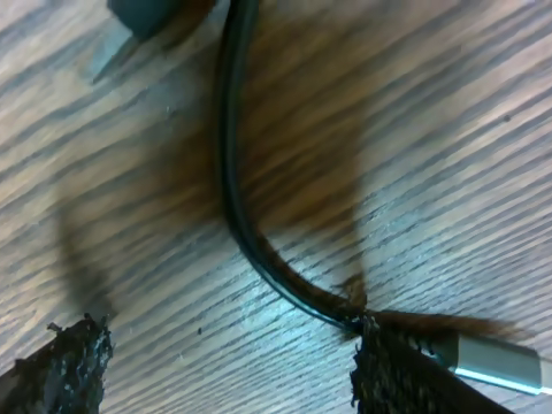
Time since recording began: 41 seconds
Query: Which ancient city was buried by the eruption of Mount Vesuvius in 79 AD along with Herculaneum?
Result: Pompeii was buried along with Herculaneum.
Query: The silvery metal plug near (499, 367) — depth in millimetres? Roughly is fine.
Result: 103 millimeters
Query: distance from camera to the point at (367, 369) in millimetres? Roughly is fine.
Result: 94 millimeters
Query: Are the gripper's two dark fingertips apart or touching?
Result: Apart
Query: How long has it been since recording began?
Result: It has been 41 seconds since recording began.
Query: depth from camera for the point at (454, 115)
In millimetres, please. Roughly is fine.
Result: 80 millimeters
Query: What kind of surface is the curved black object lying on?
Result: It is lying on a surface with a striped wood grain.
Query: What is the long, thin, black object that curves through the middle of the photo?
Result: It is a cable.
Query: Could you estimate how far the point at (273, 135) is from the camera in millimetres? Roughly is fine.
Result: 79 millimeters
